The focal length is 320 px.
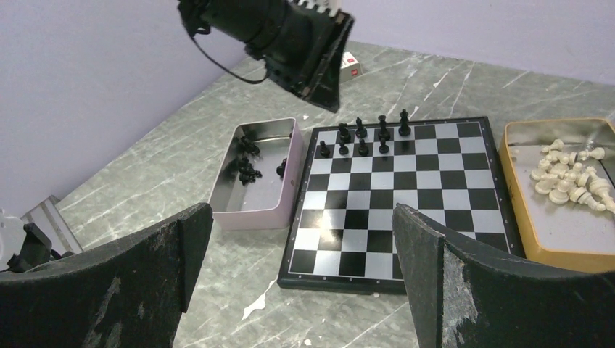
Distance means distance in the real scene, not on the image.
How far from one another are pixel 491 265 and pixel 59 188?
816 millimetres

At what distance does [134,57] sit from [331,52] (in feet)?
1.74

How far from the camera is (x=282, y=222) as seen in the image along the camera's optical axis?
0.45 metres

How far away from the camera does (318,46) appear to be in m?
0.32

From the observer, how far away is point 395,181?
44.6cm

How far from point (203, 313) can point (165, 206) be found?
0.734ft

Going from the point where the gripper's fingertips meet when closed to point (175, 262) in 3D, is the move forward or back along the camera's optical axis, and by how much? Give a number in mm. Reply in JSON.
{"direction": "back", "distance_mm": 37}

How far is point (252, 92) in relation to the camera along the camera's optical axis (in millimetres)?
724

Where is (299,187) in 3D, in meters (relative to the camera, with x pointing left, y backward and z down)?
(0.022, -0.486, 0.023)

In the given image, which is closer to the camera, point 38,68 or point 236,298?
point 236,298

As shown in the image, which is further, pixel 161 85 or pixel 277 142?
pixel 161 85

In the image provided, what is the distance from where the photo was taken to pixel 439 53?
25.37 inches

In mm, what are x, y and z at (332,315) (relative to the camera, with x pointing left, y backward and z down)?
(-22, -365, 167)

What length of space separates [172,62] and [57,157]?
309mm

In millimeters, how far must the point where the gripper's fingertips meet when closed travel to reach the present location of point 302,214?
303

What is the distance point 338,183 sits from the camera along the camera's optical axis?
470 mm

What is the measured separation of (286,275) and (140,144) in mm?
503

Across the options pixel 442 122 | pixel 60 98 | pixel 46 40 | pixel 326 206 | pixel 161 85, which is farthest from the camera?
pixel 161 85

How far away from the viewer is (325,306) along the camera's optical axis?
0.38 meters

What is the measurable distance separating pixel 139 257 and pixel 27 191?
73.4 centimetres

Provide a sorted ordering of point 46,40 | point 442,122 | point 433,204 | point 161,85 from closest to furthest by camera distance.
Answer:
point 433,204 → point 442,122 → point 46,40 → point 161,85

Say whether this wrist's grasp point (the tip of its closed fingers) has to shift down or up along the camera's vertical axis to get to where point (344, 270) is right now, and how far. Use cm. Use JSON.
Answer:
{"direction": "down", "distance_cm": 9.9}

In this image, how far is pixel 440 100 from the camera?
556mm

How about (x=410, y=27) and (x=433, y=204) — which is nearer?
(x=433, y=204)

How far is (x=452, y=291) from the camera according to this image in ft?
0.28

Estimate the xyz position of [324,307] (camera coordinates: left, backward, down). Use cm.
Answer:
(-1.3, -37.4, 16.0)

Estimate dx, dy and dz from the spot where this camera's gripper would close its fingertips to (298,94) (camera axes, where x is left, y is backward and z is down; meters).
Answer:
(0.011, -0.197, -0.104)
